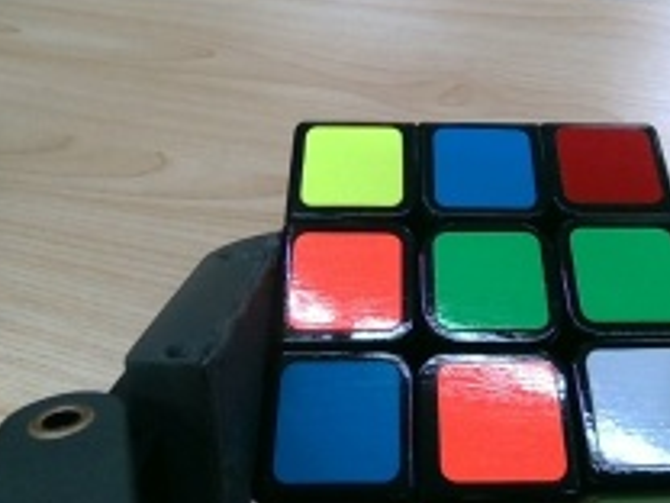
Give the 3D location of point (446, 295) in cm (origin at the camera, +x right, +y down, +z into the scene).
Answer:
(1.4, 0.6, 8.8)

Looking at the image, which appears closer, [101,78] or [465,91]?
[465,91]

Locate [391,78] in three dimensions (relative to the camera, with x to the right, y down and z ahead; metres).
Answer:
(0.022, -0.066, 0.266)

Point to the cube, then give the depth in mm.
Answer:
(484,282), 88 mm

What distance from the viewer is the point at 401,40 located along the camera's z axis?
0.282 m

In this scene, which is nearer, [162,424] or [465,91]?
[162,424]

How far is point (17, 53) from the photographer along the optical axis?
0.317 metres

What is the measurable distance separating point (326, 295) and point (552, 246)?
3.0 cm

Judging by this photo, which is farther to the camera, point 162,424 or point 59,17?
point 59,17

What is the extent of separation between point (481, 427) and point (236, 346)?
28 millimetres

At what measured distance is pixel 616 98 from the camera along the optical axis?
239mm

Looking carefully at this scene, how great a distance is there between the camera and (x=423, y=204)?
0.314 feet

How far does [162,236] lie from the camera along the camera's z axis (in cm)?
22.9

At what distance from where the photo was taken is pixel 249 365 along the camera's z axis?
79 millimetres

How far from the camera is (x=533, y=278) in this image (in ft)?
0.287

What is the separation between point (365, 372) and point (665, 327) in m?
0.037

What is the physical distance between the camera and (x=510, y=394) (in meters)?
0.079

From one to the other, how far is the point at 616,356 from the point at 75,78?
0.269 m
